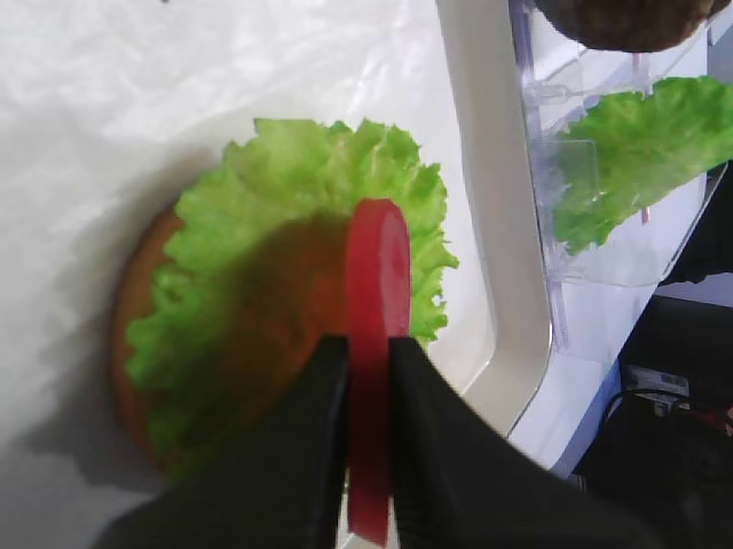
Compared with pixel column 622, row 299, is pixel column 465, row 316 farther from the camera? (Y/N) N
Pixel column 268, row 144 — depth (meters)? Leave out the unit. 0.133
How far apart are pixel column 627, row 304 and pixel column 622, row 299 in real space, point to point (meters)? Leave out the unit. 0.013
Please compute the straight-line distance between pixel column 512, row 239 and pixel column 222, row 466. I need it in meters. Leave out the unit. 0.211
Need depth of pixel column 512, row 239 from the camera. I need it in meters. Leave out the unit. 0.261
